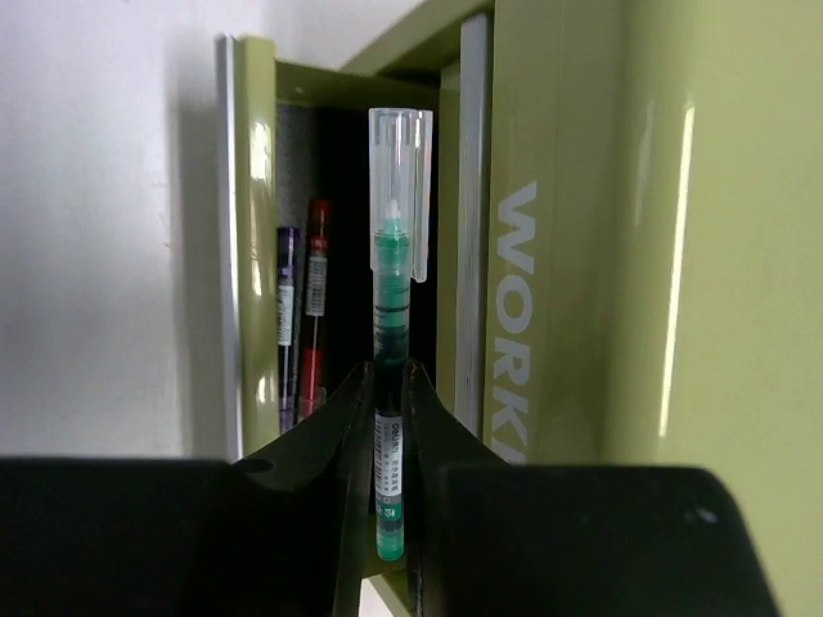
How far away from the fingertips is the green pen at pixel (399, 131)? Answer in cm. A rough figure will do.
7 cm
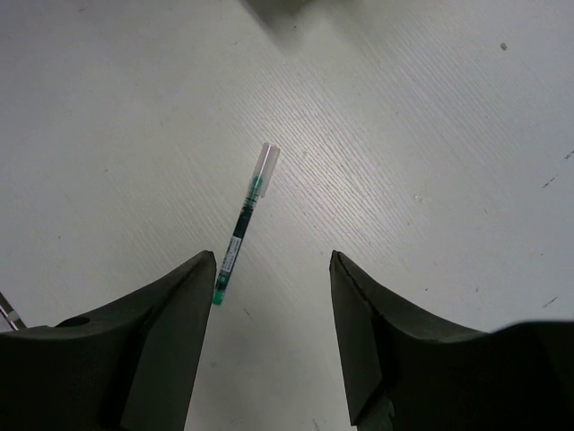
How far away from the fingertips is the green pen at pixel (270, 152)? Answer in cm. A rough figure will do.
17 cm
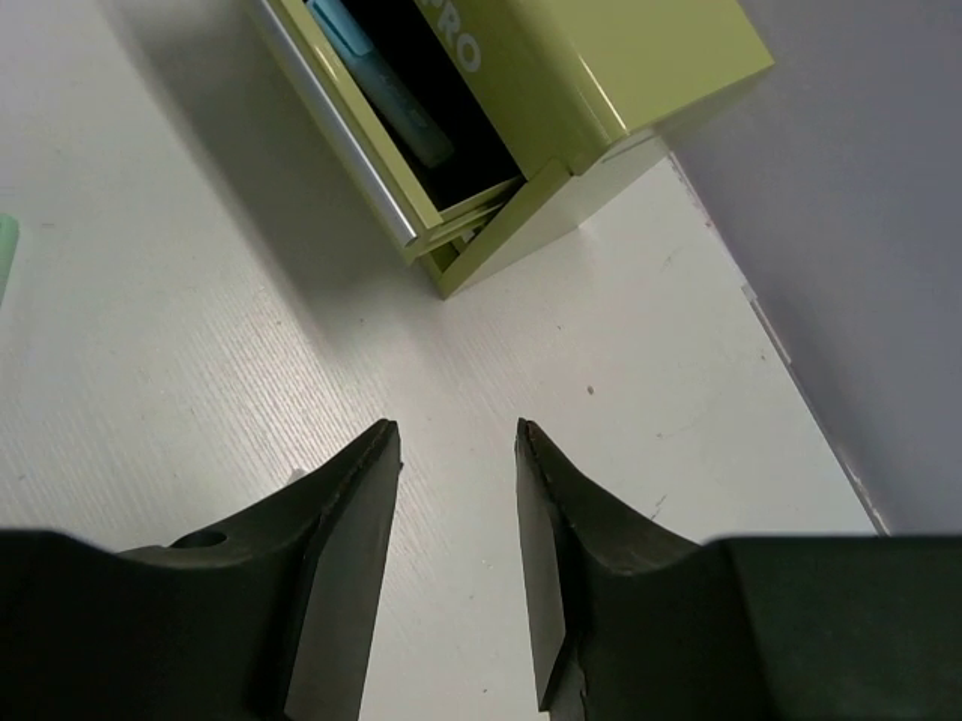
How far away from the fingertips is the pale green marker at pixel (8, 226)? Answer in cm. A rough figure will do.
32 cm
